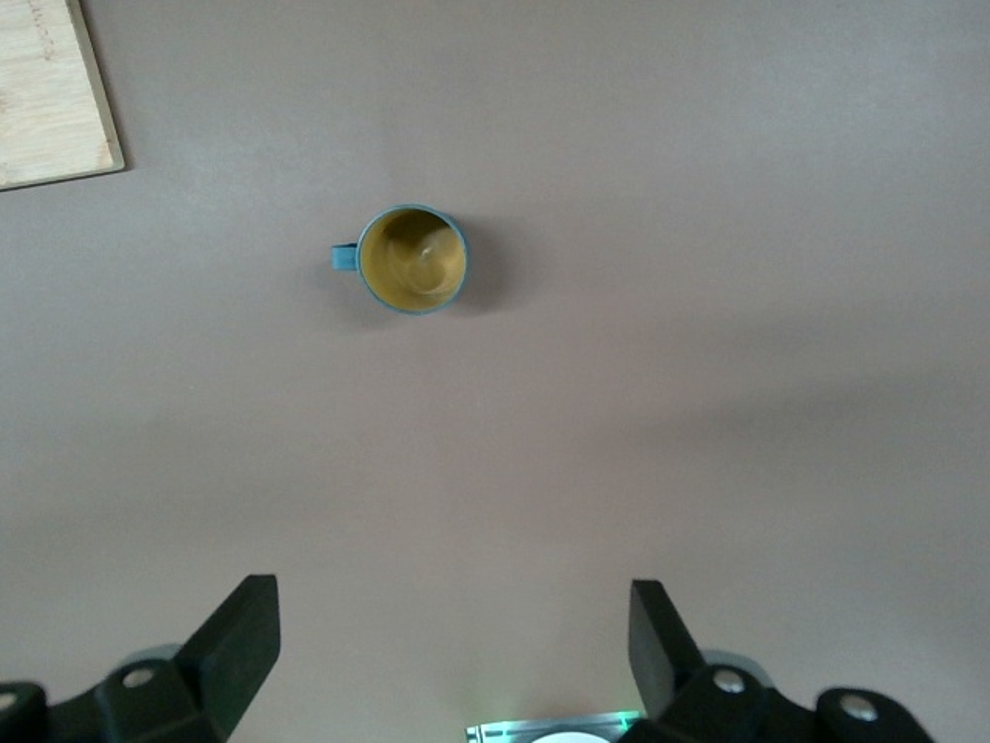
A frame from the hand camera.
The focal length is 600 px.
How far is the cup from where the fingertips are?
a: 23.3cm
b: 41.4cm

b

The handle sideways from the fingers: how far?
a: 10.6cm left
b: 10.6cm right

a

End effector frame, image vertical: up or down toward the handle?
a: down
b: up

b

